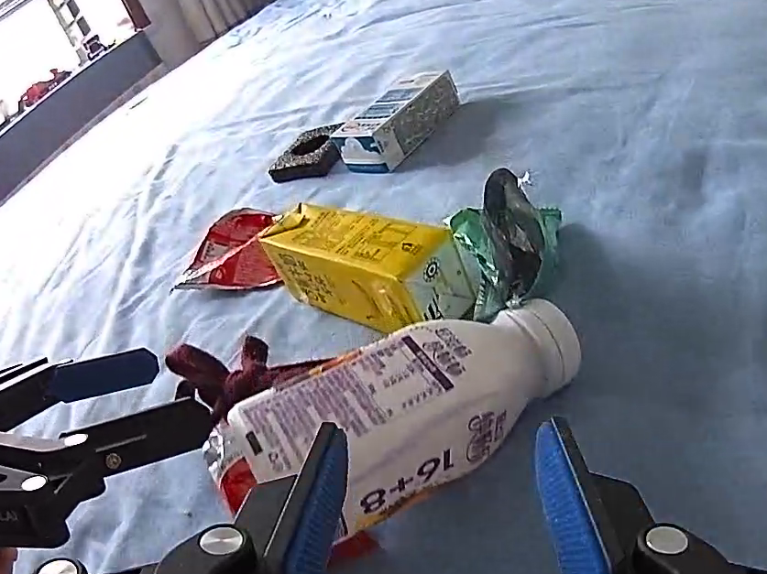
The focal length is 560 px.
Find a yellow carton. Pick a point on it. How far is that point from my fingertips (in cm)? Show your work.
Where the fingertips would meet: pixel (440, 450), depth ≈ 12.9 cm
Yellow carton: pixel (381, 272), depth ≈ 25.0 cm
Ahead = object depth − fingertip depth = 25.0 − 12.9 = 12.1 cm
Right of the fingertips ≈ -2.5 cm
Down from the fingertips ≈ -4.7 cm
Total distance = √(ahead² + right² + down²) = √(12.1² + (-2.5)² + (-4.7)²) = 13.2 cm
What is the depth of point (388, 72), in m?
0.634
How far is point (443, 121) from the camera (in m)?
0.473
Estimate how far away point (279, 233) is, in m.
0.317
